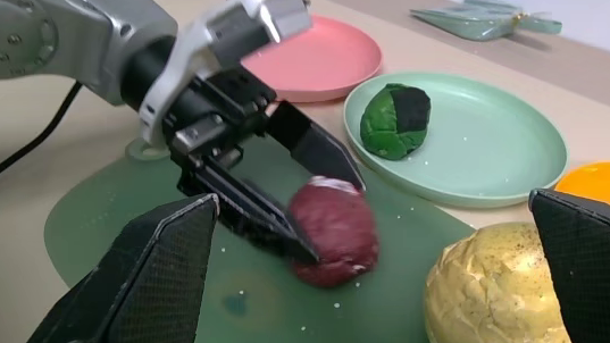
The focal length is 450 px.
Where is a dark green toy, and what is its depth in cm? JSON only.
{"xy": [394, 120], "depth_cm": 34.4}
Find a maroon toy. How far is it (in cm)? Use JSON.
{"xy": [334, 232], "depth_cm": 24.0}
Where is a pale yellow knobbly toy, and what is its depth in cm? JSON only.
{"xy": [499, 299], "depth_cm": 18.8}
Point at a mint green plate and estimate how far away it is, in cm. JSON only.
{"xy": [506, 145], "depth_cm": 39.9}
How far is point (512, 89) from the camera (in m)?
0.51
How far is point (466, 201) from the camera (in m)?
0.32
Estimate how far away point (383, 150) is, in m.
0.36
